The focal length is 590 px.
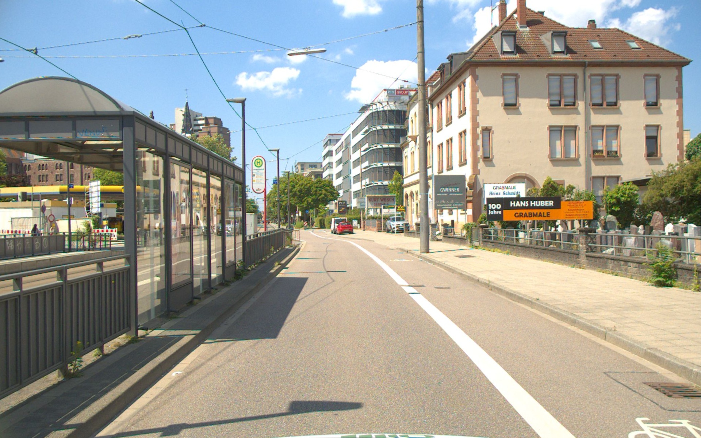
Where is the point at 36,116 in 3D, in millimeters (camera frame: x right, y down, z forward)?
(-3780, -1121, 6974)

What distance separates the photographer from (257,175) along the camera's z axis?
22.9 metres

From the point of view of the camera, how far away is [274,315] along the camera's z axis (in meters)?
9.63

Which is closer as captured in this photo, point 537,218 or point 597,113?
point 537,218

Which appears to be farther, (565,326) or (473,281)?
(473,281)

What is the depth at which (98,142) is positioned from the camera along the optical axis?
7.03m

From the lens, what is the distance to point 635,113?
4054cm

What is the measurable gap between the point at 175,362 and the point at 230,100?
11370mm

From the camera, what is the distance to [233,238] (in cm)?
1379

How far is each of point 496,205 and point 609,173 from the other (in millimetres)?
17769

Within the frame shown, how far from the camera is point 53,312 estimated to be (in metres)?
5.07

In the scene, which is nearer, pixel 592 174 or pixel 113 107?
pixel 113 107

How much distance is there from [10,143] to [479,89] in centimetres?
3562

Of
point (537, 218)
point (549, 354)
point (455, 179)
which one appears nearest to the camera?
point (549, 354)

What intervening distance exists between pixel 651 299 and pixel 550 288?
2291 millimetres

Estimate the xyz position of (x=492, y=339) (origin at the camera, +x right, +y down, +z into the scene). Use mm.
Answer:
(1779, 1543, 7683)

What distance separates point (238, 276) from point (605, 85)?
3462 centimetres

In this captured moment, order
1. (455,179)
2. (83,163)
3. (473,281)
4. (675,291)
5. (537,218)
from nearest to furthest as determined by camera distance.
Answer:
1. (83,163)
2. (675,291)
3. (473,281)
4. (537,218)
5. (455,179)

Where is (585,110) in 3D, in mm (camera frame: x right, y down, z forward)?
(15369, -6726, 39453)

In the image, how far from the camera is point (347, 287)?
13.6 metres

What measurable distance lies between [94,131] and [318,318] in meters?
4.22

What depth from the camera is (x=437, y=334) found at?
26.2 ft

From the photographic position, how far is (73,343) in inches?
214
